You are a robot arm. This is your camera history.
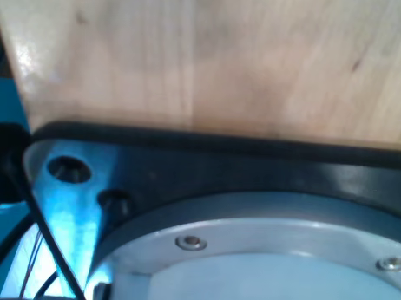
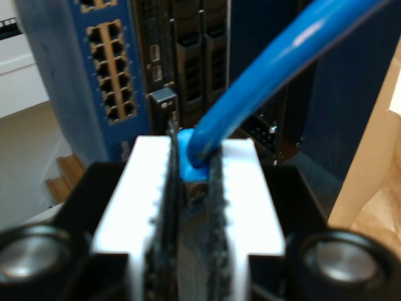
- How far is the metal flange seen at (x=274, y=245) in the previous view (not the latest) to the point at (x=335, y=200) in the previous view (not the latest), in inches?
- That's roughly 0.8 inches.
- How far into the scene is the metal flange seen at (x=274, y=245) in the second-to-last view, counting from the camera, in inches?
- Around 5.5 inches.
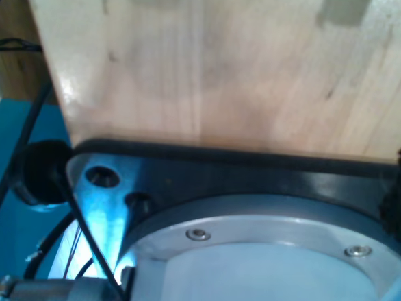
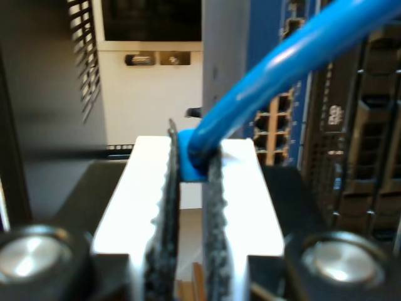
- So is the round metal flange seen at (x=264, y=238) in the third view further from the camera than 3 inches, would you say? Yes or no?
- Yes.
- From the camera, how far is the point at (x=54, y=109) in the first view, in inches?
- Roughly 5.3 inches.
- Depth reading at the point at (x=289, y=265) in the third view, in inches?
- That's 5.3 inches.
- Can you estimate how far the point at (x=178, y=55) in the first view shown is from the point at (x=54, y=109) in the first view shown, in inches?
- Estimated: 1.5 inches.
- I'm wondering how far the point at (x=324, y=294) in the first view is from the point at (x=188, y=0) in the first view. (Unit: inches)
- That's roughly 3.1 inches.
